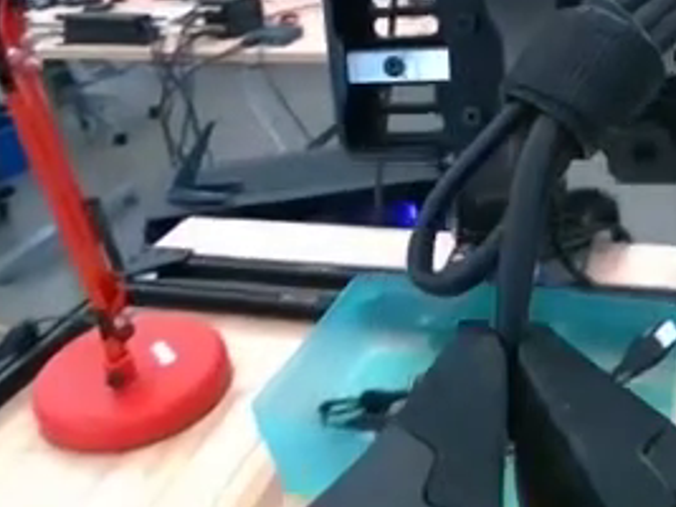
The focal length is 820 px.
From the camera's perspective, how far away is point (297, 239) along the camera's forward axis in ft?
2.87

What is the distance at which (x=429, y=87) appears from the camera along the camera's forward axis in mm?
235

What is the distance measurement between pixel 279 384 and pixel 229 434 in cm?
9.0

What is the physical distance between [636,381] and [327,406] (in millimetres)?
218

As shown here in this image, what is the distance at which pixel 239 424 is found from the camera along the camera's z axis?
0.62 m

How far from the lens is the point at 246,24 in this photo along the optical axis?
2.14m

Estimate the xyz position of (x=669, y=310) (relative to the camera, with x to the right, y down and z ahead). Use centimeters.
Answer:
(23.3, 4.0, 55.3)

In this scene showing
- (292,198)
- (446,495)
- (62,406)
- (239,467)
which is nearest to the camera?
(446,495)

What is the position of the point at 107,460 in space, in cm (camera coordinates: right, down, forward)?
(-15.9, 14.5, 60.4)

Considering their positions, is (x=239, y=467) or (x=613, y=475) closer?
(x=613, y=475)

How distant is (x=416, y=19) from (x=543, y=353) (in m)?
0.16

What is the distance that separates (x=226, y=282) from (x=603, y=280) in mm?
348

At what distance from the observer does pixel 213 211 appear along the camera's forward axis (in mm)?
1366

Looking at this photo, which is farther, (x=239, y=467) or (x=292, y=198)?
(x=292, y=198)

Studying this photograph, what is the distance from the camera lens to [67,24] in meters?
2.26

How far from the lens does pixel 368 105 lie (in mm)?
246

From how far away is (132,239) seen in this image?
3.02 metres
